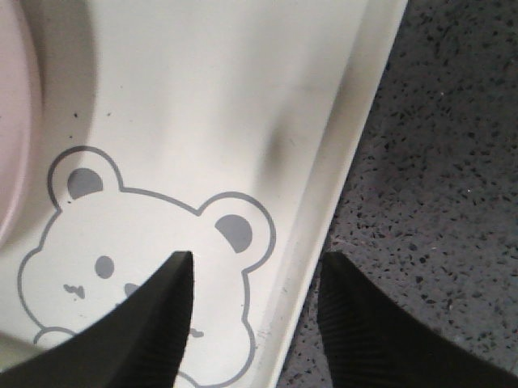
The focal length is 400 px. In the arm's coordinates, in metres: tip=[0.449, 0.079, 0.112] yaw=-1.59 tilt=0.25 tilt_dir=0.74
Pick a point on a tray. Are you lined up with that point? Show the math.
Tray: at (202, 133)
Spot straight below the gripper: (275, 229)
Offset right in the image ≈ -0.031 m
Offset up in the image ≈ 0.038 m
Image right, in the arm's axes = (cos(yaw), sin(yaw)) = (cos(-1.59), sin(-1.59)) = (-0.019, -1.000)
Image up, in the arm's axes = (-sin(yaw), cos(yaw)) = (1.000, -0.019)
Move = offset right · image right + offset up · image up = -0.031 · (-0.019, -1.000) + 0.038 · (1.000, -0.019) = (0.039, 0.030) m
Goal = tip + move = (0.449, 0.079) + (0.039, 0.030) = (0.488, 0.109) m
Distance to move = √(0.039² + 0.030²) = 0.049 m
Lined up (within 0.02 m)? 0.049 ≥ 0.02, so no
